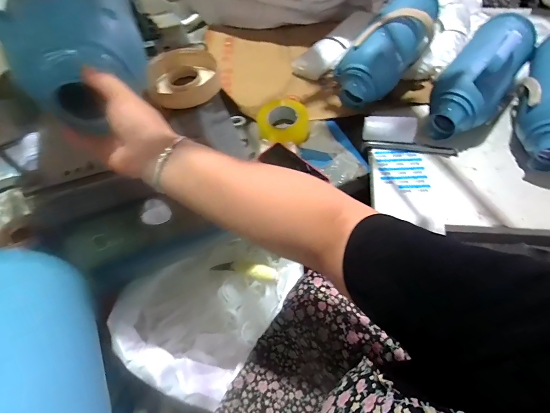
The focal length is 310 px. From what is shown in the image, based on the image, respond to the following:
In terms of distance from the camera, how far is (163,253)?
2.363ft

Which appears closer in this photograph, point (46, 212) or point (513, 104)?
point (46, 212)

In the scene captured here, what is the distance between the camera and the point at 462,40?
2.815ft

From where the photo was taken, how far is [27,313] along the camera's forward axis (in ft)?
0.844

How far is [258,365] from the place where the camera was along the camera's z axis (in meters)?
0.573

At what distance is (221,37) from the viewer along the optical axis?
1.102 m

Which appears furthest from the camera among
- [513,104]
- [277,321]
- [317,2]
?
[317,2]

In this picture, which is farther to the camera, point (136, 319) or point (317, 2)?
point (317, 2)

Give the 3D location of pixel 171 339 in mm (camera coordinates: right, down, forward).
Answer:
(-216, 284, 695)

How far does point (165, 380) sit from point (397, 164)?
63.3 cm

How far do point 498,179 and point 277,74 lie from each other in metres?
0.683

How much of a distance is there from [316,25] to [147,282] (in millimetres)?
1068

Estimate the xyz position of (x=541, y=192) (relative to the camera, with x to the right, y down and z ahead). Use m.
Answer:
(0.553, -0.028, 0.585)

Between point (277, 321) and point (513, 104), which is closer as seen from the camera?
point (277, 321)

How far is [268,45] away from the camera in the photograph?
1.027 metres

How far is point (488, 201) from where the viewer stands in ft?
1.945

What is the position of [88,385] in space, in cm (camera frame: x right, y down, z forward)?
(-13.1, 12.8, 24.1)

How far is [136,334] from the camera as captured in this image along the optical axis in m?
0.631

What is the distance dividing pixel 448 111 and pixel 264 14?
2.701 ft

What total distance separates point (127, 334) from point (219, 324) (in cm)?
18.1

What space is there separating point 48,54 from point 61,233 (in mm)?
292

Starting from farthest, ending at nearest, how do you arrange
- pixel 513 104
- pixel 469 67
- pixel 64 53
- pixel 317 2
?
pixel 317 2, pixel 513 104, pixel 469 67, pixel 64 53

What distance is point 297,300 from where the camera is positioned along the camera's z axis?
0.522 m
